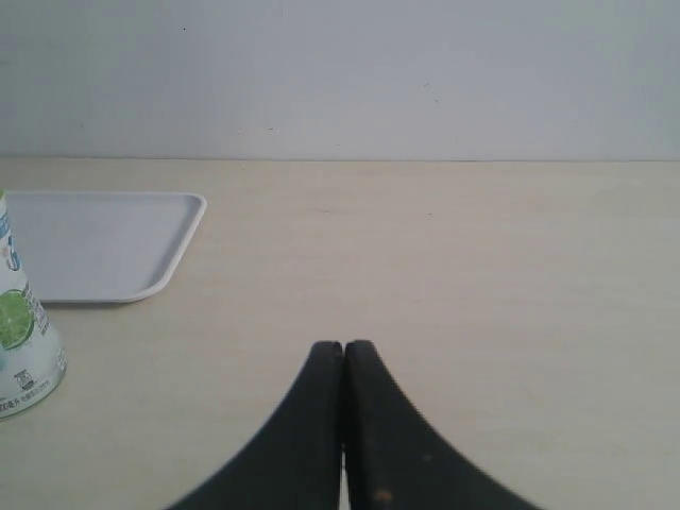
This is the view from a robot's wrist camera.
Query: Work out how far pixel (529,292) is from the camera's viewpoint.
Result: approximately 0.444 metres
Query: Estimate how far from the lens pixel (629,273) is.
Result: approximately 0.469 metres
Query: Which is closer to where the photo was taken from, pixel (361,170) or the bottle near (24,330)?
Result: the bottle near (24,330)
Query: Estimate the distance from the camera to pixel (493,209).
Result: approximately 0.569 metres
Query: What is the distance between the camera and pixel (631,425)?
Result: approximately 0.330 metres
Query: Is the gap between the camera and pixel (231,413) smaller than 0.2 metres? (yes/no)
Result: no
